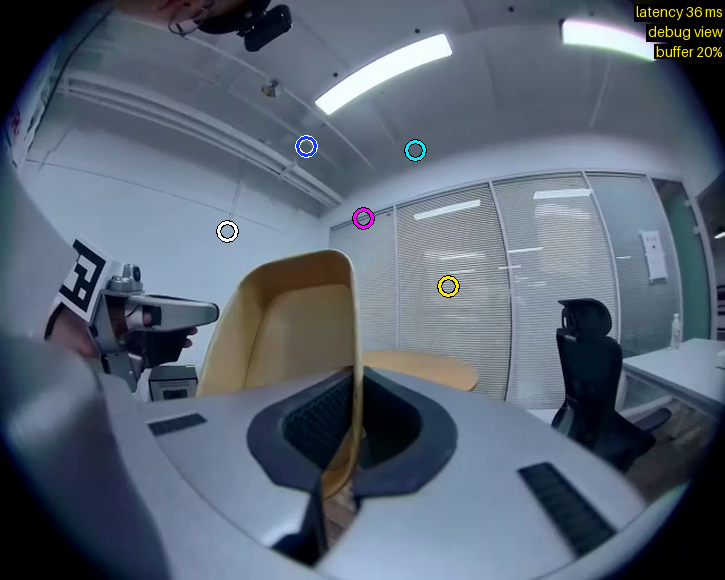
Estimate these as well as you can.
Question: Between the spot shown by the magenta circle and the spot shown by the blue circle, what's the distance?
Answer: approx. 5.1 ft

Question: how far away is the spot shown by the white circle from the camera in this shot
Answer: approx. 5.3 ft

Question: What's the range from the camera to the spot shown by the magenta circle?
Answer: approx. 7.4 ft

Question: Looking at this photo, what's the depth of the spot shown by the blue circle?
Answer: approx. 7.2 ft

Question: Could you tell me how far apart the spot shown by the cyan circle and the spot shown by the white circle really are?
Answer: approx. 8.5 ft

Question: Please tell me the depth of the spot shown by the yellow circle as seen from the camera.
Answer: approx. 5.1 ft

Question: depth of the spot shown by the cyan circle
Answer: approx. 6.2 ft

